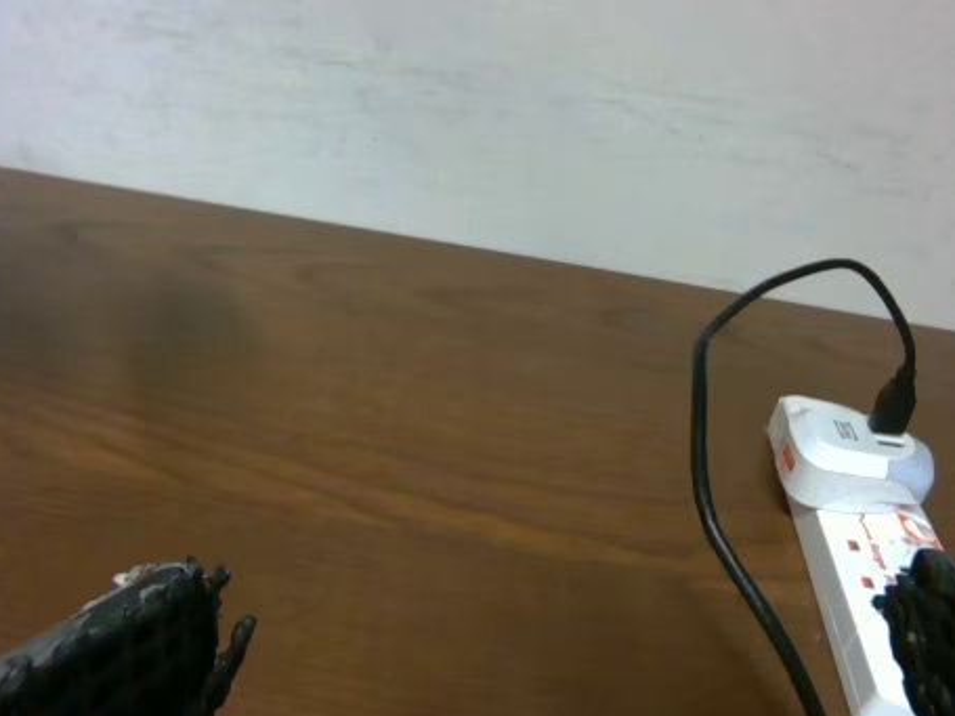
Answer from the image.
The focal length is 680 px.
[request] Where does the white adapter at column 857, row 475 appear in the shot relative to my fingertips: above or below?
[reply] above
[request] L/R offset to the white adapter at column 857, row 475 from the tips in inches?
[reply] right by 6.0 inches
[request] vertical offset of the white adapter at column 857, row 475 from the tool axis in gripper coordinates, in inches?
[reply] down by 4.3 inches
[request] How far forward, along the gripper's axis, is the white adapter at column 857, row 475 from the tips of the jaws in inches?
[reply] about 8.2 inches
